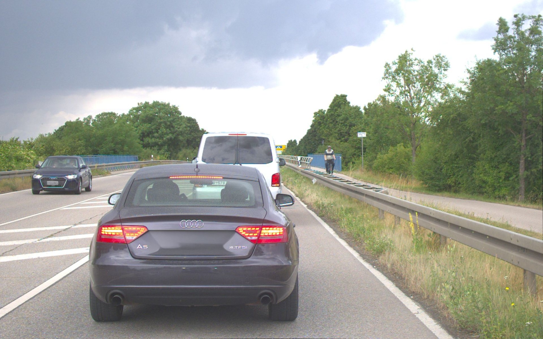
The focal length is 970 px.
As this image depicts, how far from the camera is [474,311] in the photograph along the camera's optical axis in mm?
7851

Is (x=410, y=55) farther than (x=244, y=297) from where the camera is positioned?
Yes

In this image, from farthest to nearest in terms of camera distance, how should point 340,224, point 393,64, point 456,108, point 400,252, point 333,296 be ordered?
point 393,64
point 456,108
point 340,224
point 400,252
point 333,296

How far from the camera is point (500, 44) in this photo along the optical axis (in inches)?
1196

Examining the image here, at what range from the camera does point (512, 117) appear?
31.2 meters

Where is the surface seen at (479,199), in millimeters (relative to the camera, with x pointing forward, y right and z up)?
(31539, 6831, -1077)

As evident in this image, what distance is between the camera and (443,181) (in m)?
38.2

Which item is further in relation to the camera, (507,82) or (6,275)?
(507,82)

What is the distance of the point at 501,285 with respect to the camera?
361 inches

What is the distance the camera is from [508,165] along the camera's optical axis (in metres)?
33.2

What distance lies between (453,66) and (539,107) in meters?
15.5

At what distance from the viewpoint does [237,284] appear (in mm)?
7568

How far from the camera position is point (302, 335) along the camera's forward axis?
26.1ft

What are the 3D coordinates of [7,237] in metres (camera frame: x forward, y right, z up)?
(17.19, -4.65, -1.25)

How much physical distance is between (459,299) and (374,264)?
4102mm

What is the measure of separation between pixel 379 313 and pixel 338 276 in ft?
8.88

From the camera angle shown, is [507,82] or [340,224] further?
[507,82]

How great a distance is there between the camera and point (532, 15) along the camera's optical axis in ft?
101

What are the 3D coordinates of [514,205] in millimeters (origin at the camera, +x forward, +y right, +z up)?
(28223, 7113, -1146)

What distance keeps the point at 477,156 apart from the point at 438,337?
99.1ft

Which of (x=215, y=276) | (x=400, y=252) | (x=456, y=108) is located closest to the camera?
(x=215, y=276)

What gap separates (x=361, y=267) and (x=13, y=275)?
14.8 feet

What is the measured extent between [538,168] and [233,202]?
1013 inches
